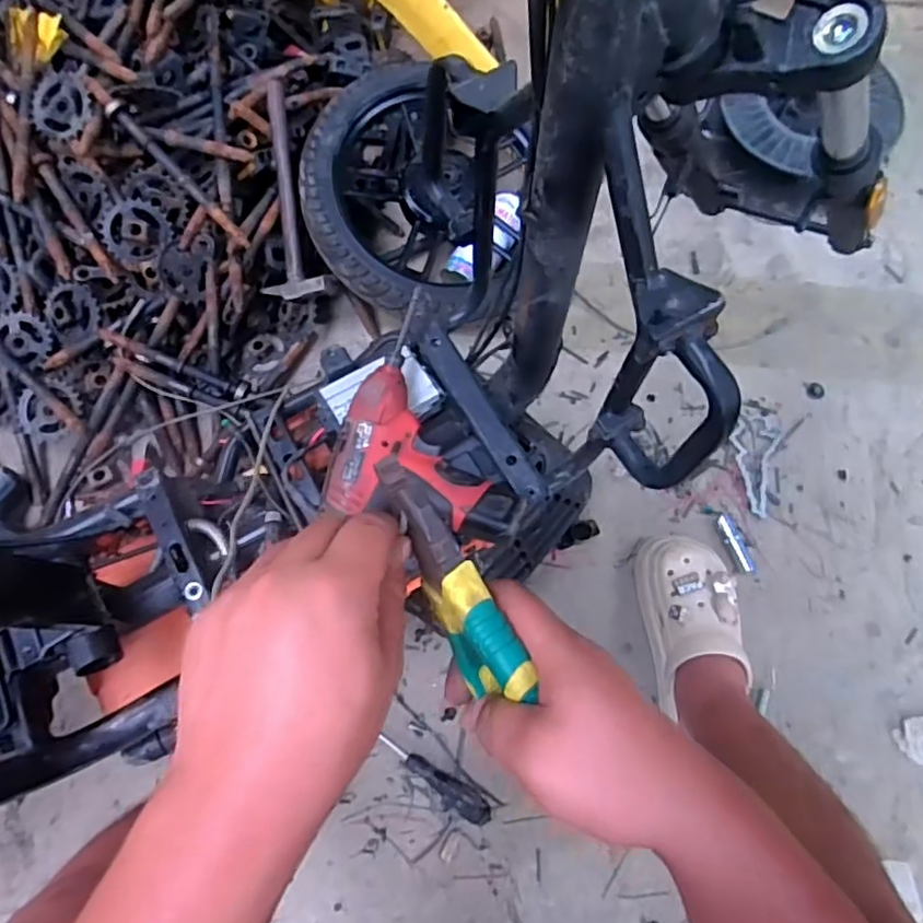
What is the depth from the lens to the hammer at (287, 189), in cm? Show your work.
Edges: (280, 78), (274, 296)
True span across the view ≈ 29.2 cm
Span in the image = √((280 − 274)² + (296 − 78)²) = 218 px
Focal length ≈ 660 px
Depth = focal length × true span ÷ span in the image = 660 × 29.2 ÷ 218 = 88.4 cm
